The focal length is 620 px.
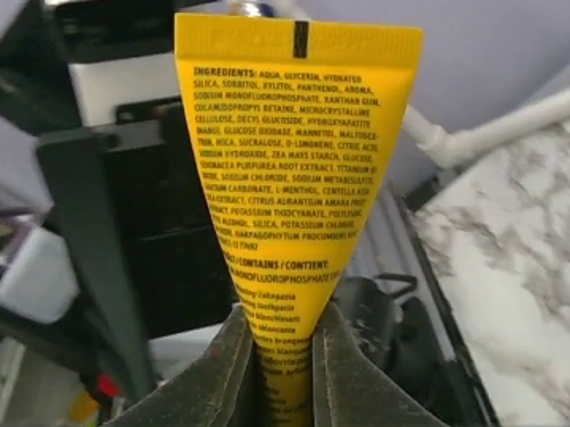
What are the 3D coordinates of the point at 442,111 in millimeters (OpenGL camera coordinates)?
(181, 116, -710)

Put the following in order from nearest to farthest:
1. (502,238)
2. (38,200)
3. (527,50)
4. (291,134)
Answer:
(291,134)
(502,238)
(527,50)
(38,200)

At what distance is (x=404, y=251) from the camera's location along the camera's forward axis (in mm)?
676

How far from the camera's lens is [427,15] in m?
0.65

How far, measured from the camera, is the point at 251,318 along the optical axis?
0.395ft

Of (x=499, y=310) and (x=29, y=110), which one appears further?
(x=499, y=310)

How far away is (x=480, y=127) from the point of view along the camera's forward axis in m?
0.66

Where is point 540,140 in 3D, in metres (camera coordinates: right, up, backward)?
(0.256, 0.073, -0.611)

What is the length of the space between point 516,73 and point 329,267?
25.49 inches

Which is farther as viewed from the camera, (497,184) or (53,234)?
(497,184)

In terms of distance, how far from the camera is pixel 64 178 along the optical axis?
218mm

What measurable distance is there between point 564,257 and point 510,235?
0.223ft

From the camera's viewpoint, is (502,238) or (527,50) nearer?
(502,238)

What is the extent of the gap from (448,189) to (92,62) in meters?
0.52

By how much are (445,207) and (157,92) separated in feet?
1.59

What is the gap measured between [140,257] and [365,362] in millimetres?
165

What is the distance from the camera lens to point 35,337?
0.55 m

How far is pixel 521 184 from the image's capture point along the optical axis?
59.9 cm

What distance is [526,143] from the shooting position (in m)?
0.63

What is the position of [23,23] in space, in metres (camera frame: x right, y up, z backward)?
(-0.113, 0.083, -0.277)

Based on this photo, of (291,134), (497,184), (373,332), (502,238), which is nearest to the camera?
(291,134)

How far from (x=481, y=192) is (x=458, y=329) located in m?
0.15

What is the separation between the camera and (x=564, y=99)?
0.58 meters
